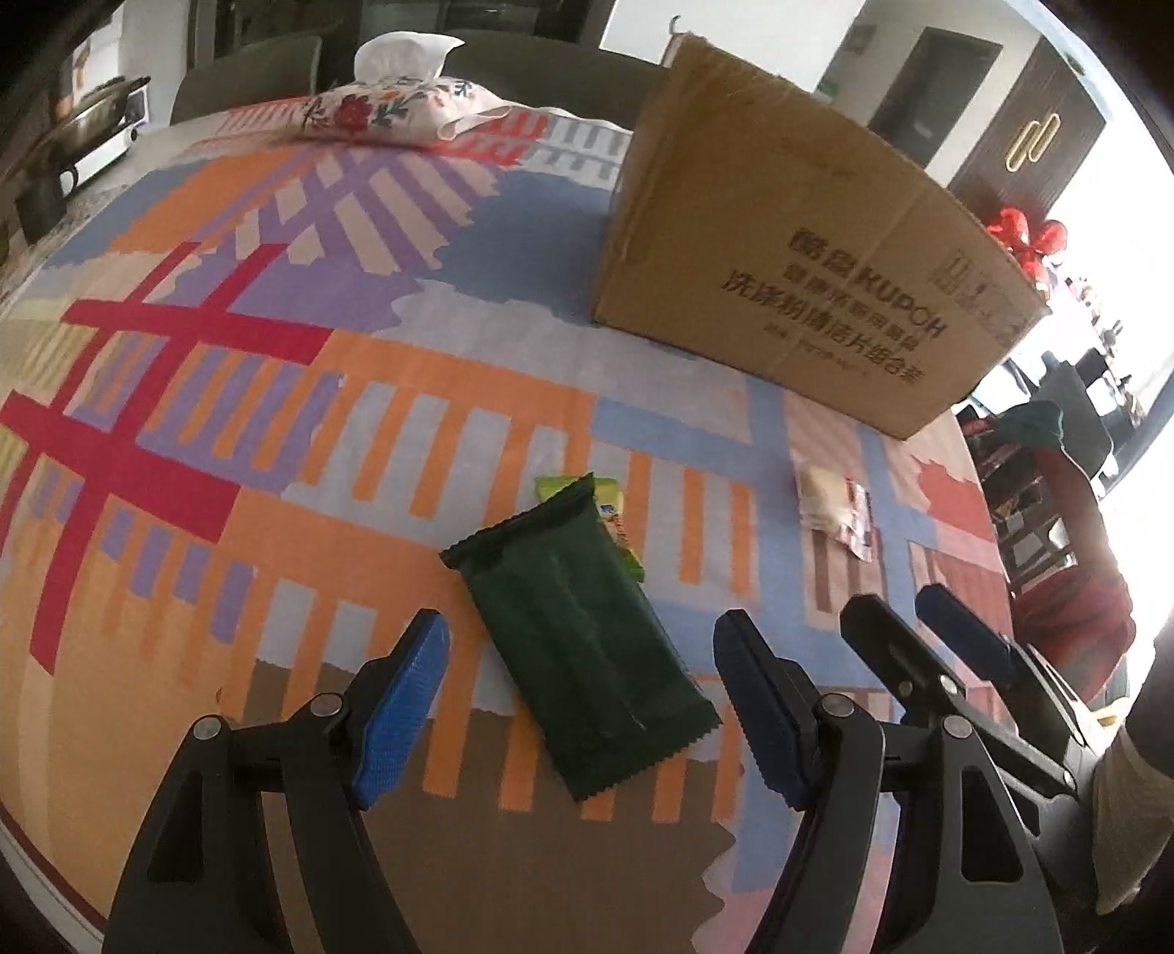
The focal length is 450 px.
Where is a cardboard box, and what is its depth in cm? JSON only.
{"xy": [776, 243], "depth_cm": 15.7}
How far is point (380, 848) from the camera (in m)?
0.096
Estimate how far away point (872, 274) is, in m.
0.155
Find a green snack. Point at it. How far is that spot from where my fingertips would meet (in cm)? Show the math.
Where the fingertips would meet: pixel (580, 616), depth: about 13.1 cm
Green snack: pixel (585, 647), depth: about 12.7 cm
Ahead = object depth - fingertip depth = 12.7 - 13.1 = -0.4 cm
Right of the fingertips: about 0.1 cm
Down from the fingertips: about 0.9 cm
Straight-line distance = sqrt(ahead^2 + right^2 + down^2) = sqrt((-0.4)^2 + 0.1^2 + 0.9^2) = 1.0 cm
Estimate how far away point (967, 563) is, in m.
0.222
